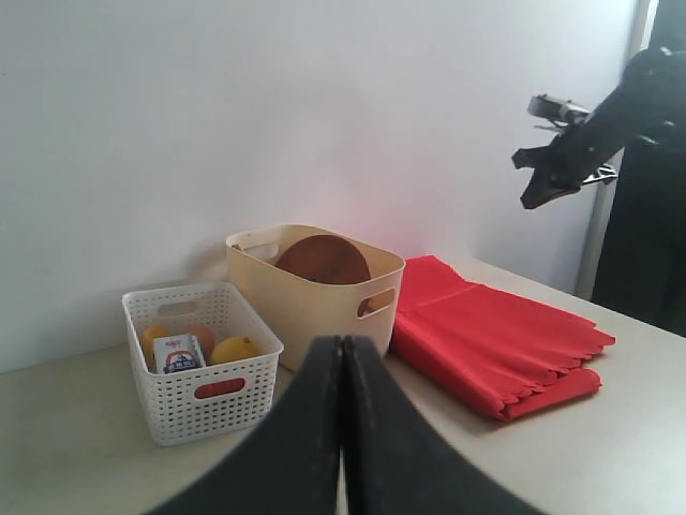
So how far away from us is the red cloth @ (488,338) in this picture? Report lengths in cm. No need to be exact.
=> 81
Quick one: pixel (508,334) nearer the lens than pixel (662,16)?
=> Yes
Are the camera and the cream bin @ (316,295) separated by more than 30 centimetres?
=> Yes
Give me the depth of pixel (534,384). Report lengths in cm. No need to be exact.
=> 68
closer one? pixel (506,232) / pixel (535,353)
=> pixel (535,353)
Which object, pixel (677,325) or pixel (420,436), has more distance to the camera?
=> pixel (677,325)
